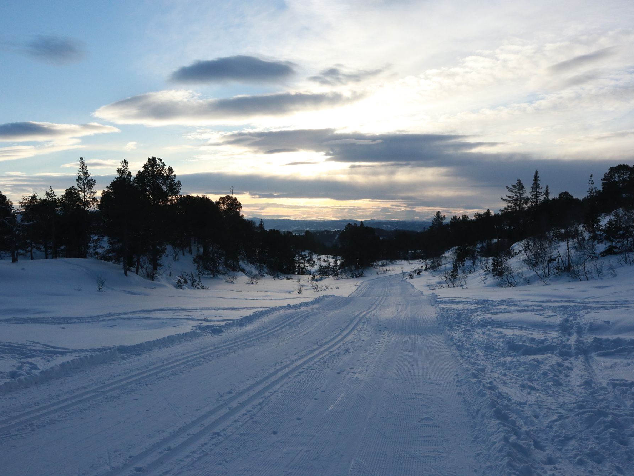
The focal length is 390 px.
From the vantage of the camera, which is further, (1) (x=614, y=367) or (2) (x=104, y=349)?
(2) (x=104, y=349)

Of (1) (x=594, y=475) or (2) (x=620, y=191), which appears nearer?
(1) (x=594, y=475)

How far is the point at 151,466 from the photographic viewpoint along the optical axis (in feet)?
13.4

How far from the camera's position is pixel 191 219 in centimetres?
4273

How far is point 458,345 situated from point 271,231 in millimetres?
55390

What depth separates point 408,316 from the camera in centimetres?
1381

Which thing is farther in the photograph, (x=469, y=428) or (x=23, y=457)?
(x=469, y=428)

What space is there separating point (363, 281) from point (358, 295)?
17637 mm

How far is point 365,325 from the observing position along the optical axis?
39.4 feet

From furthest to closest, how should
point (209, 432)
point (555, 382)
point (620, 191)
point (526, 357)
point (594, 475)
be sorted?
point (620, 191)
point (526, 357)
point (555, 382)
point (209, 432)
point (594, 475)

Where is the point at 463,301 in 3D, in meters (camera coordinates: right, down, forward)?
(6.08, 2.66, 16.32)

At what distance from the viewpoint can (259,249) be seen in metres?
59.5

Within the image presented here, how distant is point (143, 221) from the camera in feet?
92.6

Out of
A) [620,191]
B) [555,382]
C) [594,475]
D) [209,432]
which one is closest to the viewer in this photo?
[594,475]

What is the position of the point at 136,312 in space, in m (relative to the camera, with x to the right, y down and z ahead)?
(-6.62, 2.75, 14.33)

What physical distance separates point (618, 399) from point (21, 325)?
14102mm

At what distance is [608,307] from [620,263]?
10.0 m

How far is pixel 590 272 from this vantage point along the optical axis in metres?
19.1

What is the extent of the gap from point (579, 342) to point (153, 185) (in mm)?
37136

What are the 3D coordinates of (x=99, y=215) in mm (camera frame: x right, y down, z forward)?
(-15117, -1551, 27162)

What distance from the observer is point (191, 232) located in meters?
43.7

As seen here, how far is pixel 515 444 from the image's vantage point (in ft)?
14.7

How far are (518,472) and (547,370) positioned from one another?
3752 mm
